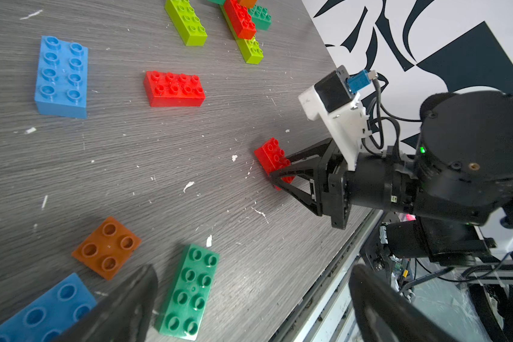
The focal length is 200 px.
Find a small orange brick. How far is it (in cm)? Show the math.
Location: (107, 247)
Opposite edges: (90, 234), (125, 262)
Size in pixels = sqrt((125 - 90)^2 + (262 - 234)^2) = 45 px
True size ≈ 3.1 cm
Distance = focal length * true size / size in pixels = 200 * 3.1 / 45 = 13.8 cm
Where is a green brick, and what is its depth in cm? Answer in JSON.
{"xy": [188, 290], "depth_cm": 17.1}
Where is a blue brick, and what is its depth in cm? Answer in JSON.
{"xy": [36, 314], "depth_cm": 12.0}
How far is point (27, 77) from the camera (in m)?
0.175
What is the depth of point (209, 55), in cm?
32.3
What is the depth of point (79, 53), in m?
0.187
